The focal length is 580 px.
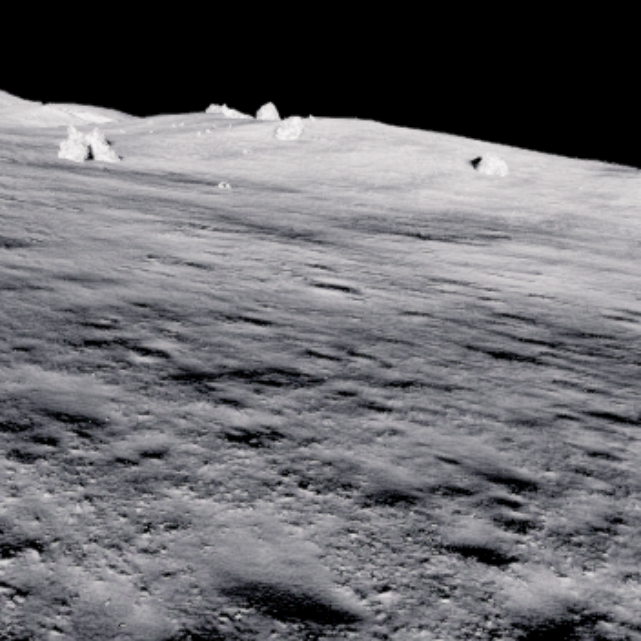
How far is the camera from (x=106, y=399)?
8.52m

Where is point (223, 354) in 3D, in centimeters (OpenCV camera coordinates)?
(-195, 63, 1131)

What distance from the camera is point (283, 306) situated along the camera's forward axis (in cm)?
1559

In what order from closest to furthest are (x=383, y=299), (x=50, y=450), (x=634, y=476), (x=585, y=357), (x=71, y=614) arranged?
(x=71, y=614) < (x=50, y=450) < (x=634, y=476) < (x=585, y=357) < (x=383, y=299)

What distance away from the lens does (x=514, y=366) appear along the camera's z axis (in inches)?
544

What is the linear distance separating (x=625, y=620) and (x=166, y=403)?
5976 mm

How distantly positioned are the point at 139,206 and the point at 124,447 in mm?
25039

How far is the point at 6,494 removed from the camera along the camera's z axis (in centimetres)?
599

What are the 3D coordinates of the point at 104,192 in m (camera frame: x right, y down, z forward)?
(-13.38, -7.95, 33.94)

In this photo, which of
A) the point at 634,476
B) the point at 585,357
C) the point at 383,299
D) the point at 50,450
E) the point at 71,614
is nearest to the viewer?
the point at 71,614

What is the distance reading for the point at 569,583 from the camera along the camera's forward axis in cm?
666

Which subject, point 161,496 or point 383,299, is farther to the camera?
point 383,299

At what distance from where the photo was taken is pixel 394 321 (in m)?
16.0

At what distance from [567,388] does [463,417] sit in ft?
11.9

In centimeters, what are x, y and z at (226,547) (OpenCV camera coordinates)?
(-98, 226, 599)

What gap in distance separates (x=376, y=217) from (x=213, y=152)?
3197 centimetres

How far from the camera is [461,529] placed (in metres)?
7.20

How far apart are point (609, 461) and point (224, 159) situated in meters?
57.3

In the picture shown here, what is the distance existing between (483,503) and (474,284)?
630 inches

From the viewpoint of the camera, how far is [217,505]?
21.7ft

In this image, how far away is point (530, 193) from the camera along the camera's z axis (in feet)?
199

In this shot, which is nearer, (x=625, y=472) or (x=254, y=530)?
(x=254, y=530)

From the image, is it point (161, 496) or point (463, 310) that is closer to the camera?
point (161, 496)
